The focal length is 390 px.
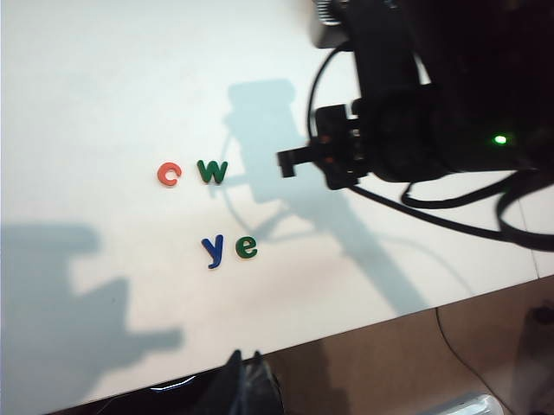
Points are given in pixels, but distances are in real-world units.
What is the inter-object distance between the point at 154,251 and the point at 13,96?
0.639ft

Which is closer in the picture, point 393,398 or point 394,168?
point 394,168

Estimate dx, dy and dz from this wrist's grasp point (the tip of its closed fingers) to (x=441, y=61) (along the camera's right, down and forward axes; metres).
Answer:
(0.082, -0.106, 0.088)

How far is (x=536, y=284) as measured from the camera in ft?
5.43

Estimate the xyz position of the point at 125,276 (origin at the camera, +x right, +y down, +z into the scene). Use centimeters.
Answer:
(-15.0, 6.4, 37.3)

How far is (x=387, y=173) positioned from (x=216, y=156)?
0.22 metres

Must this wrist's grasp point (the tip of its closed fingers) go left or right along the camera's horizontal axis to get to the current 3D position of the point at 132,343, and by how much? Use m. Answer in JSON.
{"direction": "left", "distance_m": 0.130}

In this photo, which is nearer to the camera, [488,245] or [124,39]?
[124,39]

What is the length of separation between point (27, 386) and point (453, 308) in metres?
1.44

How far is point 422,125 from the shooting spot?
0.22 m

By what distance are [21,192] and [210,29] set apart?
0.874ft

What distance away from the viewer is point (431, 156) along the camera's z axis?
0.23 meters

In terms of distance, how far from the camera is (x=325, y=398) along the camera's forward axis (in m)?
1.23

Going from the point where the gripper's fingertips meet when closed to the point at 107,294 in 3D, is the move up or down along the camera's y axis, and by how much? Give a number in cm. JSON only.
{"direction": "down", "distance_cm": 4.2}

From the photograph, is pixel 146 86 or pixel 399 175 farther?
pixel 146 86

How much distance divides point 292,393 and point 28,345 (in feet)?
3.28

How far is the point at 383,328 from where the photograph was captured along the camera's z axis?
53.29 inches

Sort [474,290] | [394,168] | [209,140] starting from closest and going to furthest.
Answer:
[394,168]
[209,140]
[474,290]

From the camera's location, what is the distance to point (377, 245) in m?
0.48

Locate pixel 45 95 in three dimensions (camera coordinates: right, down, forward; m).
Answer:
(-0.229, -0.109, 0.379)

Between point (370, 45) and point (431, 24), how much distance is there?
0.09m

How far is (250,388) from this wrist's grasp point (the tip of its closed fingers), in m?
0.01

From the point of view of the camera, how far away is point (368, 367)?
1.30m

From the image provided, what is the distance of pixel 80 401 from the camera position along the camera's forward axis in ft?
1.11

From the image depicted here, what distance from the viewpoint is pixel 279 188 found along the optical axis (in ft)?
1.48

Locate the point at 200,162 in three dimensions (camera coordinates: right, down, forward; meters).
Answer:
(-0.089, -0.049, 0.418)

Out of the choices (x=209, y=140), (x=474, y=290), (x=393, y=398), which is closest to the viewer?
(x=209, y=140)
